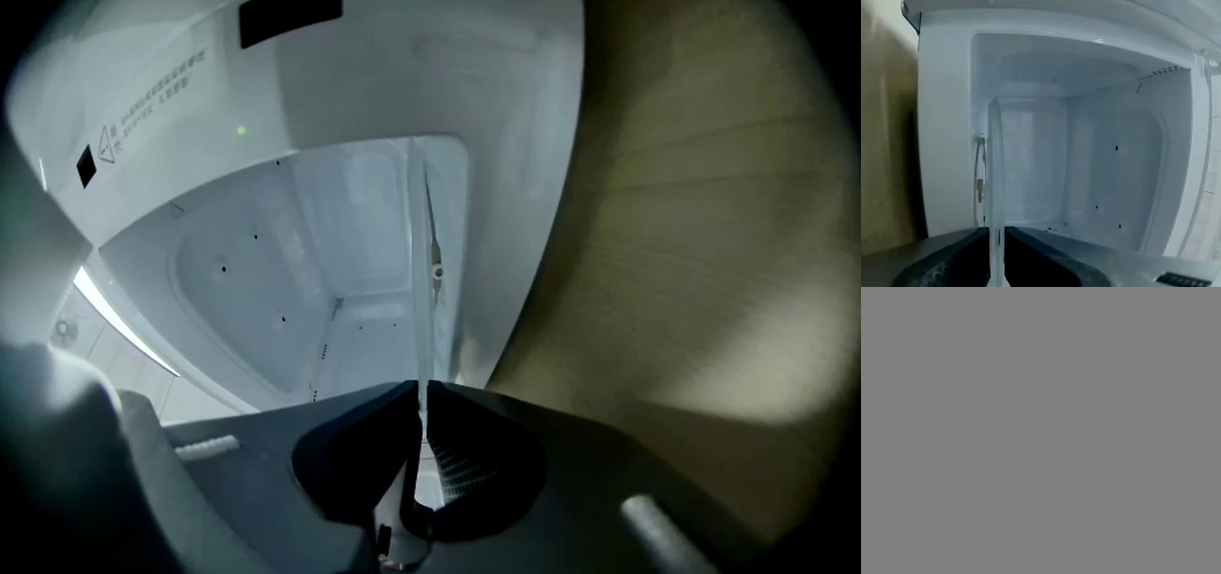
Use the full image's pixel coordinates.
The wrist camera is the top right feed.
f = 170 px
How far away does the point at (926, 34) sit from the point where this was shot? 9.1 centimeters
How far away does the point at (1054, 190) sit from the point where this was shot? 37.0 centimeters
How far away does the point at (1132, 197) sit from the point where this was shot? 19.9 centimeters
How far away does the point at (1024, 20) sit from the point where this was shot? 10.9 centimeters
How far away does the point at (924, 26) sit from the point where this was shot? 8.9 centimeters
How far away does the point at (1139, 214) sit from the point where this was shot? 18.8 centimeters
